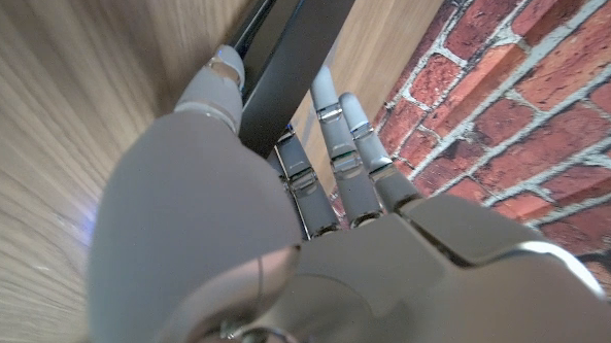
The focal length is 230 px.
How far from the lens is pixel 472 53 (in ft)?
1.292

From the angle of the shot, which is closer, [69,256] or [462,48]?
[69,256]

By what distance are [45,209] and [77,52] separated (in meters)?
0.105

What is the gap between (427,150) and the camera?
1.743ft

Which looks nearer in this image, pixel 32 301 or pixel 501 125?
pixel 32 301

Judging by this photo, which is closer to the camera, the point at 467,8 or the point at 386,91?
the point at 467,8

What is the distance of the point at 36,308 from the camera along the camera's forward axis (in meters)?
0.196

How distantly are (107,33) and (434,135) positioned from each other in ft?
1.776

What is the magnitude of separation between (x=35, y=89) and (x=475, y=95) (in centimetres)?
54.0

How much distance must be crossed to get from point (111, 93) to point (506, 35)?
49.8 cm

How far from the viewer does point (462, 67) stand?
410mm

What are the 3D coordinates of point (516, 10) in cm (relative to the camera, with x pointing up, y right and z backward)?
(21.1, 30.1, -34.3)

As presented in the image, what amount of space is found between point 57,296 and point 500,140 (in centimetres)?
64.3

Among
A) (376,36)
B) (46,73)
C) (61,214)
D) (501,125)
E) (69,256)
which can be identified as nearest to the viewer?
(46,73)

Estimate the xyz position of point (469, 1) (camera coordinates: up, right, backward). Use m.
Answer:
(0.241, 0.252, -0.367)

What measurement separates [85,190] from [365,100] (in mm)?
406

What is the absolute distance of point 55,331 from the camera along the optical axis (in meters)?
0.237

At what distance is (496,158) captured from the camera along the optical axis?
1.463 feet

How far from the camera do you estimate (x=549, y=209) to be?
0.424 m

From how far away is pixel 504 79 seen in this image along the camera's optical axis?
0.385 meters

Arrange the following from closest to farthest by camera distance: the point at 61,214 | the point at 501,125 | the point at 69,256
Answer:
1. the point at 61,214
2. the point at 69,256
3. the point at 501,125

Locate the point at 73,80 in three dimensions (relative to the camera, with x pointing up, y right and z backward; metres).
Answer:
(0.043, -0.119, -0.113)

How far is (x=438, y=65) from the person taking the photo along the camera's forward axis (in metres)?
0.429
